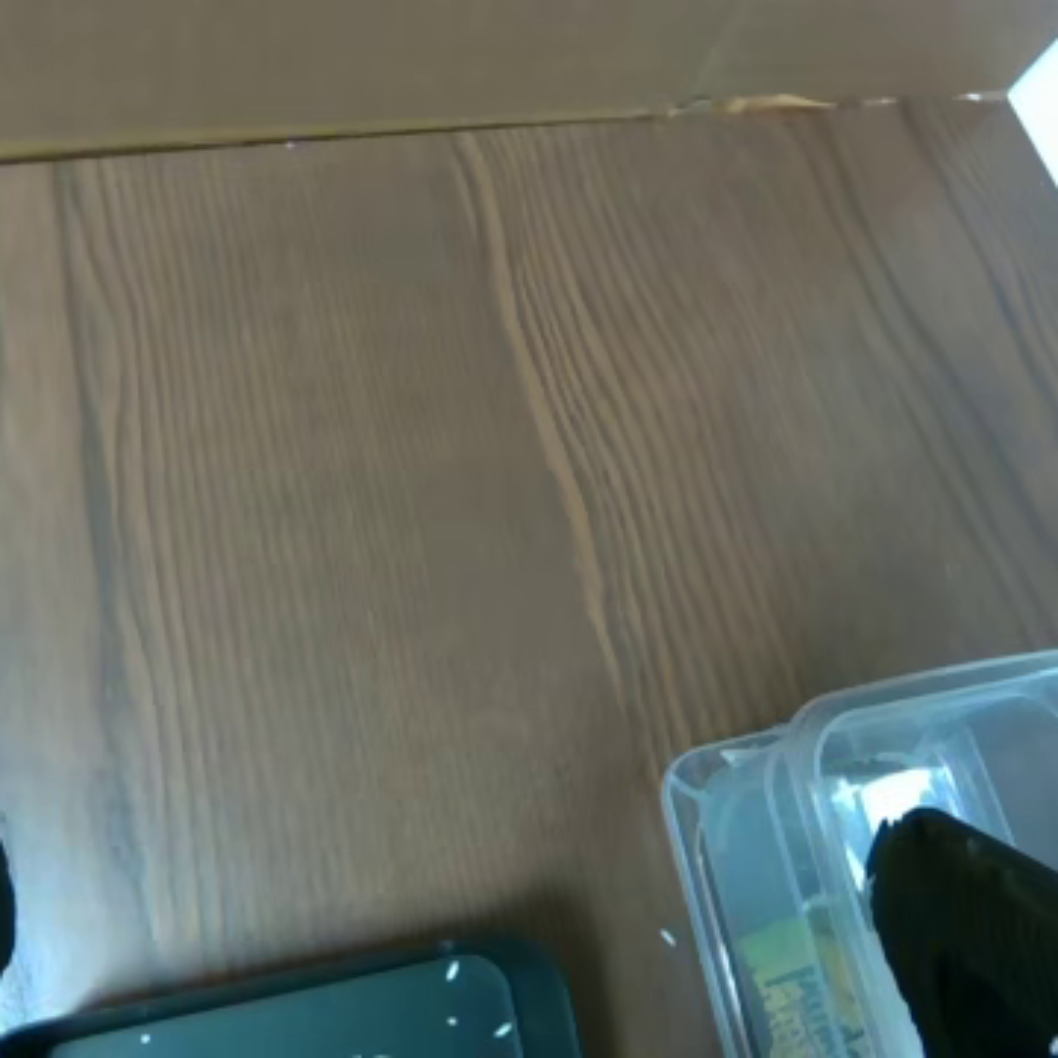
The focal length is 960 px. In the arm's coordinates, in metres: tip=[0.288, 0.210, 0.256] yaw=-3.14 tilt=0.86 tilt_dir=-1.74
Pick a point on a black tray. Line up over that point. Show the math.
Black tray: pixel (312, 1012)
Where the gripper would land: (281, 903)
Gap right in the image: about 0.013 m
Gap up in the image: about -0.035 m
Image right, in the arm's axes = (cos(yaw), sin(yaw)) = (cos(-3.14), sin(-3.14)) = (-1.000, -0.002)
Image up, in the arm's axes = (-sin(yaw), cos(yaw)) = (0.002, -1.000)
Move = gap right * image right + gap up * image up = 0.013 * (-1.000, -0.002) + (-0.035) * (0.002, -1.000) = (-0.013, 0.035) m
Goal = tip + move = (0.288, 0.210) + (-0.013, 0.035) = (0.275, 0.245) m
Length of the move = sqrt((-0.013)^2 + 0.035^2) = 0.037 m
Lined up before the move (within 0.02 m)? 0.037 >= 0.02, so no
